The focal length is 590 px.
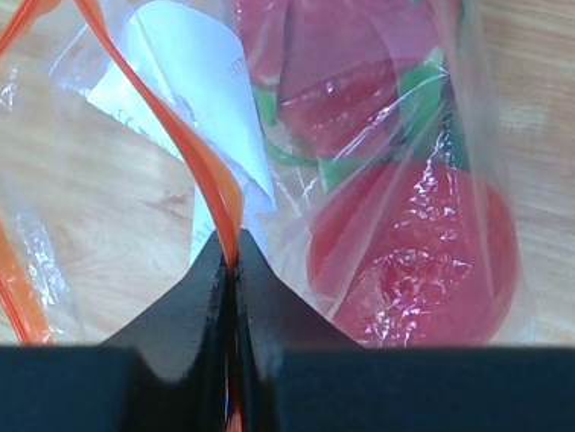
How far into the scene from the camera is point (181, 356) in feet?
0.244

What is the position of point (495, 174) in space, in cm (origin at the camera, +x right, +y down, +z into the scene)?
(9.2, -1.9, 26.9)

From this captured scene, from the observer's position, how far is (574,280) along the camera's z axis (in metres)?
0.276

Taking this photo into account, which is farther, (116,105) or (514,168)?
(514,168)

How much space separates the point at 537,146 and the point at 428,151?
0.285 ft

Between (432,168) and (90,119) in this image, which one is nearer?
(432,168)

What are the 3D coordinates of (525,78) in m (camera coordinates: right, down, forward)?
(0.107, -0.062, 0.270)

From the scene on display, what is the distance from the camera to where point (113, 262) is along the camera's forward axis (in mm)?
319

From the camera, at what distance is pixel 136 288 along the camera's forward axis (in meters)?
0.318

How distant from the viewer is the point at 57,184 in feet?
1.050

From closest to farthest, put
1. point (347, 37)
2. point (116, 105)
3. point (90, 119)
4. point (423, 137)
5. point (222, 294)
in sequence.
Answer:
point (222, 294)
point (116, 105)
point (347, 37)
point (423, 137)
point (90, 119)

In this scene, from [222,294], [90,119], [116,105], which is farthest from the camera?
[90,119]

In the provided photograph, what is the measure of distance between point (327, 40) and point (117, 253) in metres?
0.185

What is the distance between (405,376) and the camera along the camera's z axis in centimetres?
3.4

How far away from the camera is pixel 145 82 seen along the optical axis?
0.483 ft

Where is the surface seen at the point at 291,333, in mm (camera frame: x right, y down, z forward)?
(0, 16, 84)

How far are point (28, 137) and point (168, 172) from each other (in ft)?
0.287

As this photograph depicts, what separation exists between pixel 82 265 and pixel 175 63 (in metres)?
0.203

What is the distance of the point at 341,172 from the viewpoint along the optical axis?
0.205 m

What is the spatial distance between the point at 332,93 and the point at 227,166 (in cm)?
6.2

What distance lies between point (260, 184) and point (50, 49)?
0.223 m

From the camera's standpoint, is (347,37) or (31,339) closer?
(347,37)

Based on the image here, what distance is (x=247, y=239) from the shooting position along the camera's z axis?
13.4 centimetres
